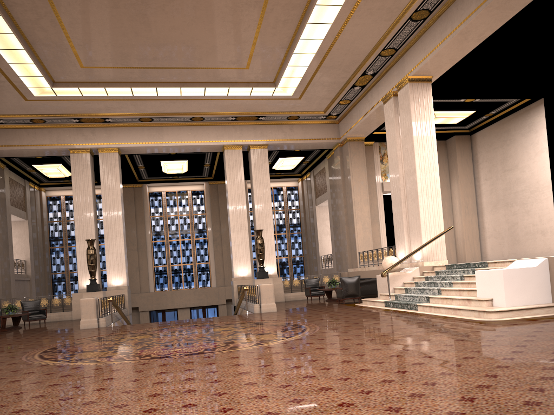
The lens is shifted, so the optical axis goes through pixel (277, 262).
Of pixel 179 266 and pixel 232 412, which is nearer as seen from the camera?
pixel 232 412

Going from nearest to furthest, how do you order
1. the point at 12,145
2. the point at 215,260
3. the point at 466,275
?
the point at 466,275, the point at 12,145, the point at 215,260

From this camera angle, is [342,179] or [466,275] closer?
[466,275]

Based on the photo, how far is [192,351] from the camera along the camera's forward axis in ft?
22.9

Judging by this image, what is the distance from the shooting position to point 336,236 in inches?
844

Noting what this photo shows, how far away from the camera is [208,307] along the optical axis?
25.3 meters

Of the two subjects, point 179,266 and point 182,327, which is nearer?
point 182,327

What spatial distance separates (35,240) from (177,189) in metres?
7.37

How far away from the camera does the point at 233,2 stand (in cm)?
1111

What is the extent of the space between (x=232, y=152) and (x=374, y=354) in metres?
14.8

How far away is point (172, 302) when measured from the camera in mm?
24485

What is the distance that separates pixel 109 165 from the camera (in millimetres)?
18075

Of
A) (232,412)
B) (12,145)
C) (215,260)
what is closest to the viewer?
(232,412)

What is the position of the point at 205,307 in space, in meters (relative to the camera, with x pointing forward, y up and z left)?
(25.25, -2.42, 3.77)

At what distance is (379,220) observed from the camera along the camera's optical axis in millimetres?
20044

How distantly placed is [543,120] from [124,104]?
14.3 m

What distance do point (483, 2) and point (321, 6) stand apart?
3579mm

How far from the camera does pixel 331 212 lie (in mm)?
21894

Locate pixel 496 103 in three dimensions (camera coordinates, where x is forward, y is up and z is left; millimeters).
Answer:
(16818, 5605, -7741)

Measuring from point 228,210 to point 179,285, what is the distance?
799 cm

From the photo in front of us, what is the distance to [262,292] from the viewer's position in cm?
1359

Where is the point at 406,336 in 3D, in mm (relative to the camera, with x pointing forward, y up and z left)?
(6727, -1056, -1829)

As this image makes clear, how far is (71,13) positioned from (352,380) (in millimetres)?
11028
